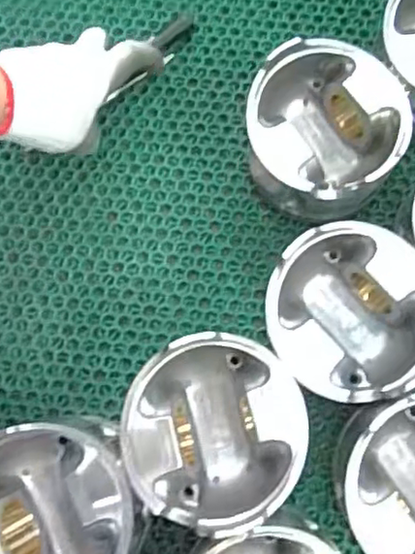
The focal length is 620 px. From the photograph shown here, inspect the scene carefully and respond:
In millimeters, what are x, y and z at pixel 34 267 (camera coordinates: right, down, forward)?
(-134, -9, 501)

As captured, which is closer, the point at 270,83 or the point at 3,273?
the point at 270,83

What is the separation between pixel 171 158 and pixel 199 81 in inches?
2.88

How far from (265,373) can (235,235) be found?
5.41 inches

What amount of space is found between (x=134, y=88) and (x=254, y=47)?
10.9 cm

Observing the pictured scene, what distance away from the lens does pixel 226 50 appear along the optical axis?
519 millimetres

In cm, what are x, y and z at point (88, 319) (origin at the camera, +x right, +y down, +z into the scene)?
(-9.0, 3.1, 49.3)

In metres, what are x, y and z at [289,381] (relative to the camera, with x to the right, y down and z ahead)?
(0.052, 0.064, 0.393)

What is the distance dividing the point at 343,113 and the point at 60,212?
23.6cm

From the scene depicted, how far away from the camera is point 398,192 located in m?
0.489

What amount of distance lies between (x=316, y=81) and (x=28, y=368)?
306 mm

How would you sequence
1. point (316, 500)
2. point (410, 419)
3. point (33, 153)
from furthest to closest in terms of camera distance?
point (33, 153) > point (316, 500) > point (410, 419)

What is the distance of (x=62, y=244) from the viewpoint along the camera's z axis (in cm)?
50.3

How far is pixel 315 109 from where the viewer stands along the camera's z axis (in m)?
0.468

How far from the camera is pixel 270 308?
1.307ft

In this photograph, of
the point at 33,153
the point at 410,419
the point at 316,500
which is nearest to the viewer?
the point at 410,419

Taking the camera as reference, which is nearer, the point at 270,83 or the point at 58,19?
the point at 270,83

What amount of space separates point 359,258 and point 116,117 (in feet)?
0.786

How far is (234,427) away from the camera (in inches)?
17.22

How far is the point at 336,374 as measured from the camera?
0.391 metres

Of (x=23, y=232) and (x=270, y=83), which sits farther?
(x=23, y=232)

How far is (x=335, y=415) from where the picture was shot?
0.466 meters

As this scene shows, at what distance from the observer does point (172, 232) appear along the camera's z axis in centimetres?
49.9
